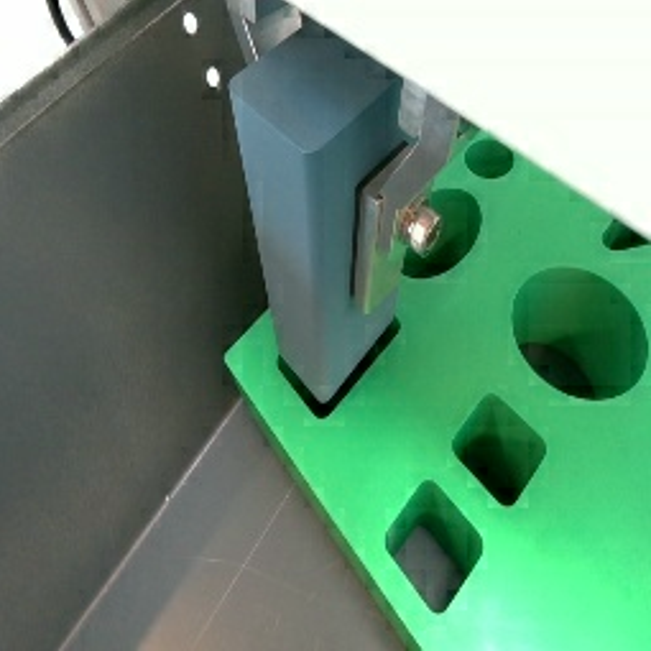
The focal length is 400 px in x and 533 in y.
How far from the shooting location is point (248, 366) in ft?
0.617

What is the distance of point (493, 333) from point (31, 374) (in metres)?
0.197

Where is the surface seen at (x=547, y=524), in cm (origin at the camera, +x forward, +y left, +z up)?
(14.2, -7.9, -5.3)

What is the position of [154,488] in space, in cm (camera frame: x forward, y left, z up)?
(21.0, 9.1, -6.6)

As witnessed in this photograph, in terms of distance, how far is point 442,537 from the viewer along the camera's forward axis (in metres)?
0.179

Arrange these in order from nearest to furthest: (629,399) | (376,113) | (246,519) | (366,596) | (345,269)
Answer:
(376,113)
(345,269)
(629,399)
(366,596)
(246,519)

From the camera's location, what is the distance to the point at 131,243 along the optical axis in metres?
0.178

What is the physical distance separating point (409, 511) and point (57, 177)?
17.3 cm

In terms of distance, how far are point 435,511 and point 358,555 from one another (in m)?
0.041

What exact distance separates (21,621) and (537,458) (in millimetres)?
231

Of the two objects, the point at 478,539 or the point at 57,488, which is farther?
the point at 57,488

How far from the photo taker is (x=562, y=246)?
0.636 ft

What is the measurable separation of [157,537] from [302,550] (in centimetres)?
7.9

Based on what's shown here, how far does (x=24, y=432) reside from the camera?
0.531 ft

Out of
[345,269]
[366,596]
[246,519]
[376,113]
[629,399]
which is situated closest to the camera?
[376,113]

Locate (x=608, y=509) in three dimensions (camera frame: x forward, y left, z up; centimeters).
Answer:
(14.2, -10.0, -4.9)

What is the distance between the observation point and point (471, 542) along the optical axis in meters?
0.154

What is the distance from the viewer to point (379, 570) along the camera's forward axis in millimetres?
143

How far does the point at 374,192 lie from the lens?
0.111 m

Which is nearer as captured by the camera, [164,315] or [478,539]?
[478,539]

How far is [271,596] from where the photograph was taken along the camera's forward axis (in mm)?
189

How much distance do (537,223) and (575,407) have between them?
3.02 inches

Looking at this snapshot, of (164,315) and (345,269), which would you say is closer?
(345,269)
